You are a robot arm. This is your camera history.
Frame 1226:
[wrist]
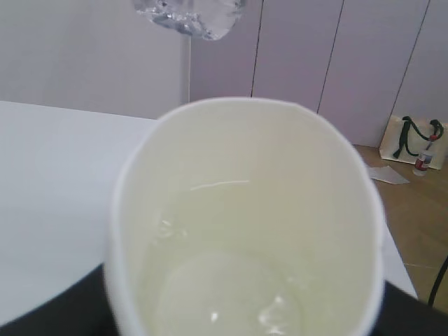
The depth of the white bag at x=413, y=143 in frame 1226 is 206 cm.
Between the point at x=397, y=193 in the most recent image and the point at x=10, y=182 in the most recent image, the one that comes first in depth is the point at x=10, y=182 in the most recent image.
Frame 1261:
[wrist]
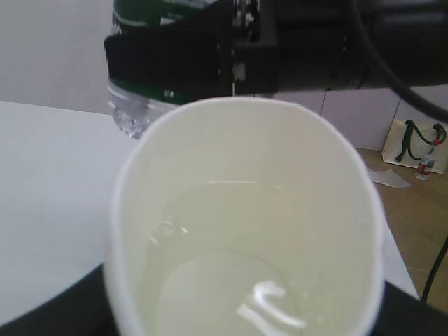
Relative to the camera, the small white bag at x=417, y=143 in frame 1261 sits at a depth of 205 cm.
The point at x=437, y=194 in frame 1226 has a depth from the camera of 182 cm.
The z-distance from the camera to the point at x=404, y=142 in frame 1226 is 206 cm.
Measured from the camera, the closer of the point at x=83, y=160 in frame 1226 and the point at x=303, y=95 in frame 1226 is the point at x=83, y=160 in frame 1226.
